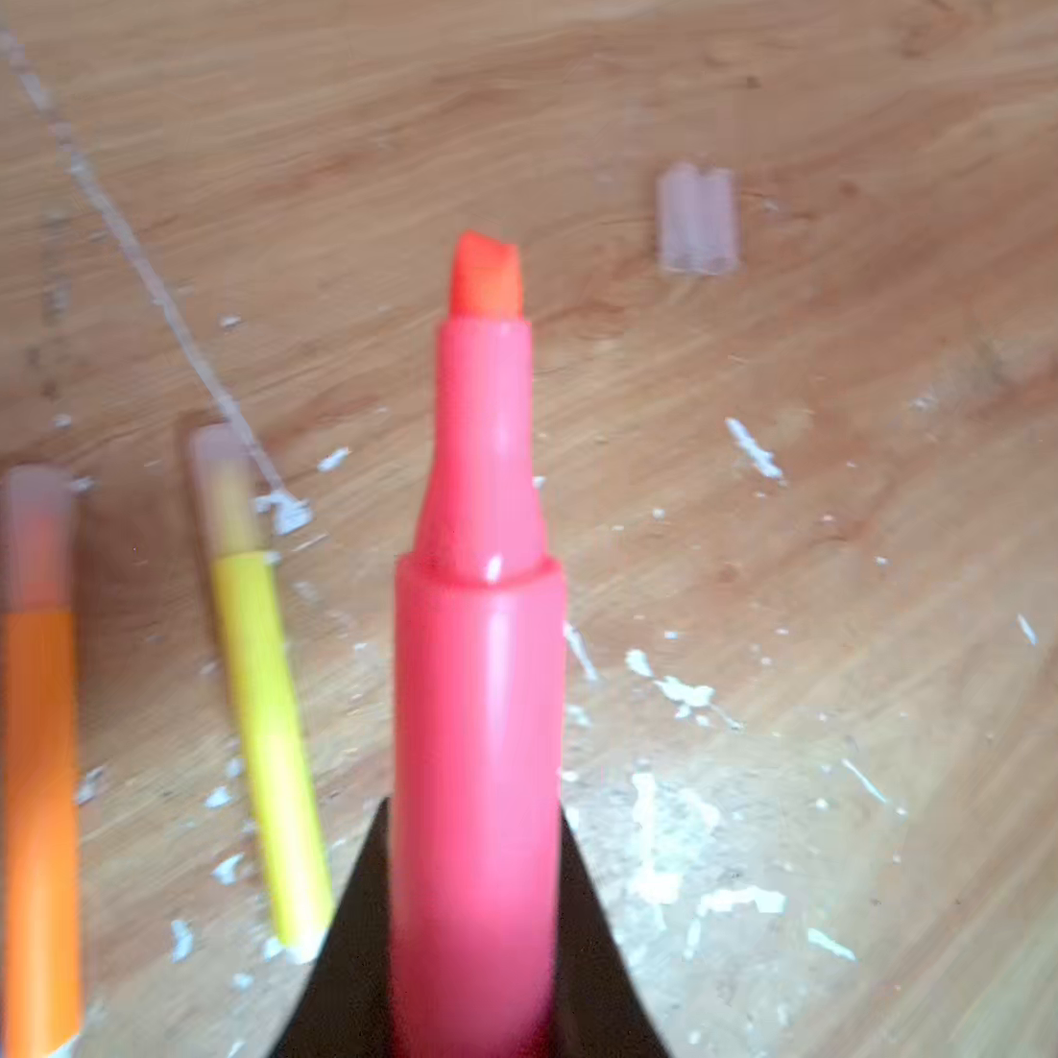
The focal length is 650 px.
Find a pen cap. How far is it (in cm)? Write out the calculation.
Location: (39, 488)
Edge pixels: (37, 465), (37, 609)
Size in pixels = 609 − 465 = 144 px
Actual size ≈ 3.5 cm
Depth = focal length × actual size / size in pixels = 650 × 3.5 / 144 = 15.8 cm
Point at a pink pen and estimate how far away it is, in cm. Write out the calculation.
Location: (481, 591)
Edge pixels: (395, 644), (564, 649)
Size in pixels = √((564 − 395)² + (649 − 644)²) = 169 px
Actual size ≈ 1.4 cm
Depth = focal length × actual size / size in pixels = 650 × 1.4 / 169 = 5.4 cm
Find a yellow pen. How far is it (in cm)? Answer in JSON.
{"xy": [251, 632], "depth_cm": 17.9}
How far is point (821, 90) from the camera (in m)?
0.301
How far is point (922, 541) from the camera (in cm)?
26.2
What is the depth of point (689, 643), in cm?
22.5
